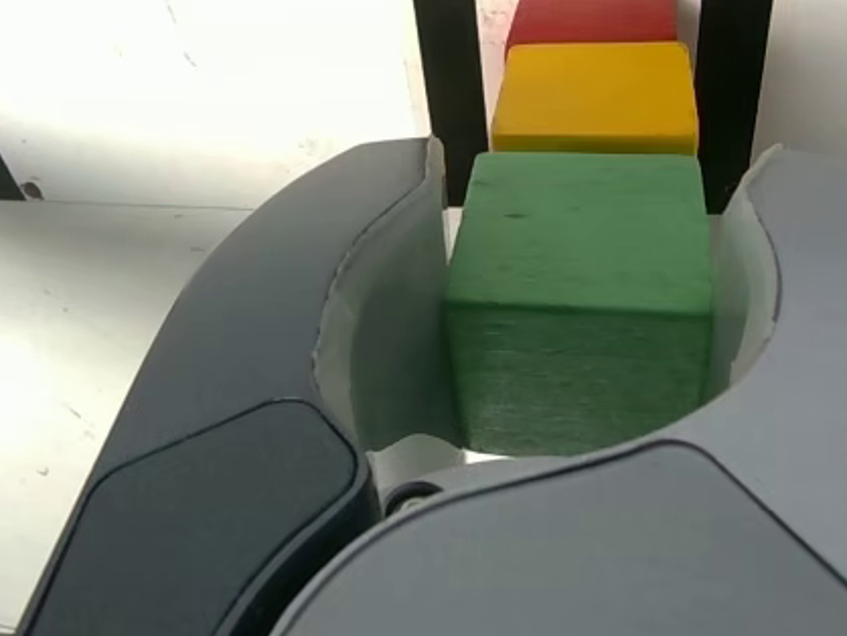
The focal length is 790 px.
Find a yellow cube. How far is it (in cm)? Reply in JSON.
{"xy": [614, 98], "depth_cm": 16.3}
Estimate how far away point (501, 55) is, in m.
0.23
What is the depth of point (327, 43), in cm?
24.1
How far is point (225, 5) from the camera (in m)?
0.24
